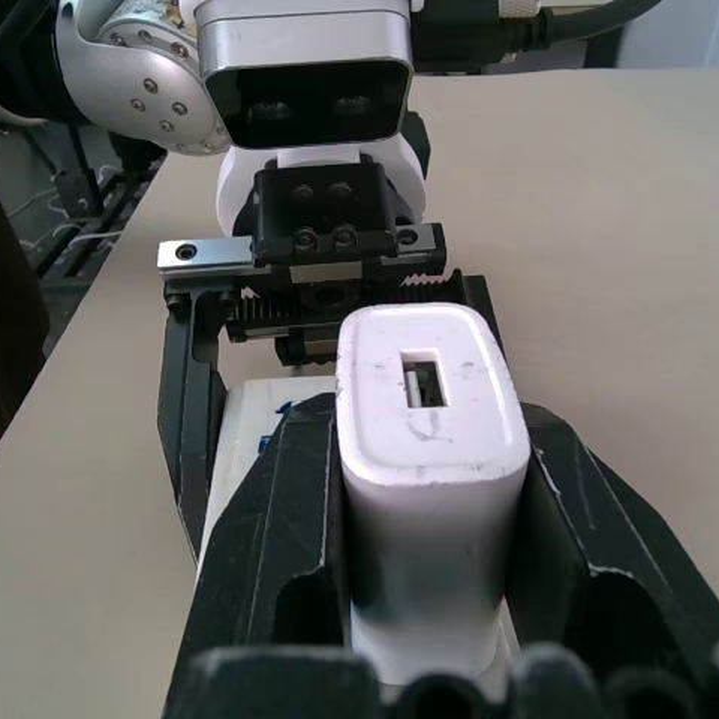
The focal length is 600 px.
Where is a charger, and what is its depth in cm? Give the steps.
Location: (429, 451)
Endpoints: (350, 500), (520, 494)
Size in pixels = √((520 - 350)² + (500 - 494)²) = 170 px
Real size ≈ 2.0 cm
Distance = focal length · real size / size in pixels = 600 · 2.0 / 170 = 7.1 cm
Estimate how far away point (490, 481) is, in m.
0.067
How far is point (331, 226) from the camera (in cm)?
14.8
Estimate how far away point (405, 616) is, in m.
0.080
